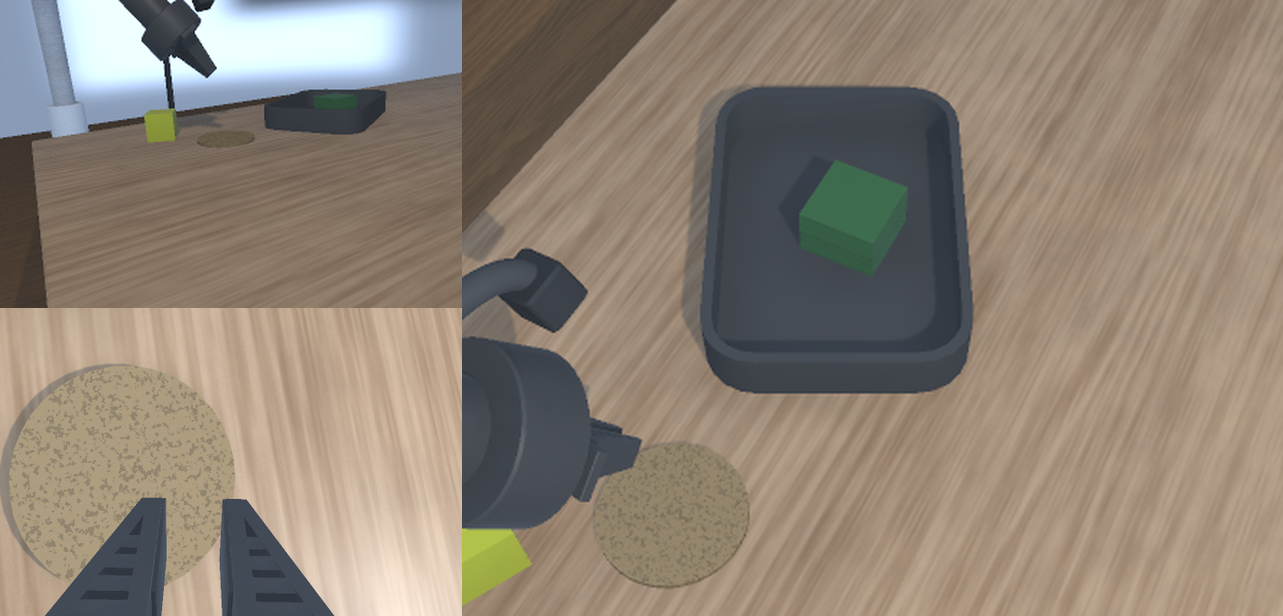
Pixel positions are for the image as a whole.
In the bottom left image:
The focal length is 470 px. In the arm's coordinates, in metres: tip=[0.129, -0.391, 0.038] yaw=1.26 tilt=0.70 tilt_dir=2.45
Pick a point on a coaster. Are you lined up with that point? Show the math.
Coaster: at (118, 463)
Spot straight below the gripper: (119, 509)
Error right in the image: about -0.001 m
Error up in the image: about 0.017 m
Image right, in the arm's axes = (cos(yaw), sin(yaw)) = (cos(1.26), sin(1.26)) = (0.306, 0.952)
Image up, in the arm's axes = (-sin(yaw), cos(yaw)) = (-0.952, 0.306)
Move = error right * image right + error up * image up = -0.001 * (0.306, 0.952) + 0.017 * (-0.952, 0.306) = (-0.016, 0.004) m
Target = tip + move = (0.129, -0.391) + (-0.016, 0.004) = (0.113, -0.387) m
Distance to move = sqrt((-0.016)^2 + 0.004^2) = 0.016 m
Lined up (within 0.02 m)? 0.016 < 0.02, so yes
